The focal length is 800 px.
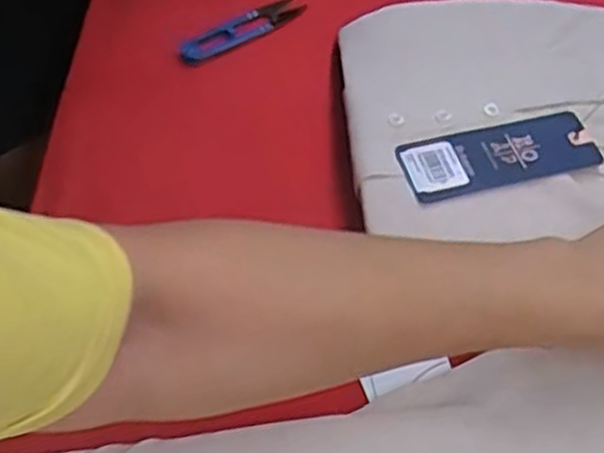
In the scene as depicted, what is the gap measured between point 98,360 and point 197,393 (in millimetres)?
58

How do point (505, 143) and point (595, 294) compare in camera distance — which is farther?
point (505, 143)

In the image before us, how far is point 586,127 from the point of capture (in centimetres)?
49.5

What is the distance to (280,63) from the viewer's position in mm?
566

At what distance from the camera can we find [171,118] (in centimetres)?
55.5

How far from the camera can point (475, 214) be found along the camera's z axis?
0.470 meters

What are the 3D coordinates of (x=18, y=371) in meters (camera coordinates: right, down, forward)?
(-0.086, 0.044, 0.240)

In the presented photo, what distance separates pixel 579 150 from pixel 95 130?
0.320m

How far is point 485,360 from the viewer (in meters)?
0.441

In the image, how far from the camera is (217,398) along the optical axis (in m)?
0.324

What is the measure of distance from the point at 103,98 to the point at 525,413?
0.343 meters

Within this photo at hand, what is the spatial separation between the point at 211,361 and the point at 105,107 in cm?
29.6

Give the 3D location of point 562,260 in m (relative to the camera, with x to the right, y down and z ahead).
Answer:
(0.117, 0.015, 0.358)

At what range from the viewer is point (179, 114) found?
0.557m

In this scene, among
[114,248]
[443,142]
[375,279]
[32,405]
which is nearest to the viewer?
[32,405]

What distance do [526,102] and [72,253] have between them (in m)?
0.335

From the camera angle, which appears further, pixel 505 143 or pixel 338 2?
pixel 338 2

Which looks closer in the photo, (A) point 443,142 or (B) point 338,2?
(A) point 443,142

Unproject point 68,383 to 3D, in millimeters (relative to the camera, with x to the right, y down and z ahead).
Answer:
(-77, 52, 260)

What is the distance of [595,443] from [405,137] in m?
0.203

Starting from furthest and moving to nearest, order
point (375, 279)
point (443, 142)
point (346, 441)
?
point (443, 142), point (346, 441), point (375, 279)

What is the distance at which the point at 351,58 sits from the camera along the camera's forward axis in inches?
21.48

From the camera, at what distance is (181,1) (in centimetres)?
58.5
